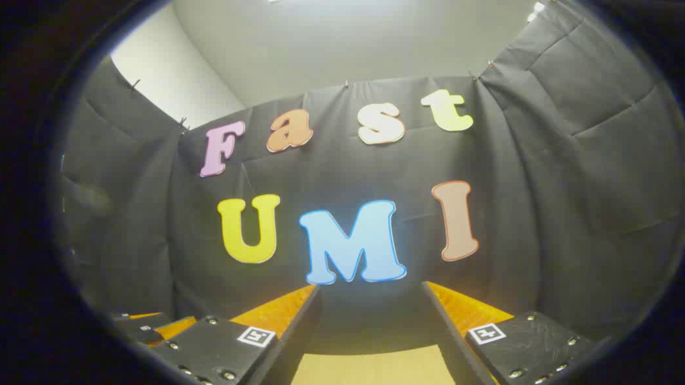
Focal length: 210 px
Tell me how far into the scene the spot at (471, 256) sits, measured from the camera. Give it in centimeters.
The spot at (471, 256) sits about 54.0 centimetres away.
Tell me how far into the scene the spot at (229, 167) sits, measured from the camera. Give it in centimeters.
The spot at (229, 167) sits about 86.8 centimetres away.
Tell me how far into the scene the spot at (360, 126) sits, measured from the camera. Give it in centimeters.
The spot at (360, 126) sits about 80.4 centimetres away.
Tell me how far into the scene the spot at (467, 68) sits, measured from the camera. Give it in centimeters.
The spot at (467, 68) sits about 174.1 centimetres away.
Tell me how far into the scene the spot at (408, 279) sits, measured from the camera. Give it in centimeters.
The spot at (408, 279) sits about 56.2 centimetres away.
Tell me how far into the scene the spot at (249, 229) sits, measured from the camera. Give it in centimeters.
The spot at (249, 229) sits about 74.0 centimetres away.
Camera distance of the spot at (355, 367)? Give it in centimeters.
Estimated at 44.8 centimetres.
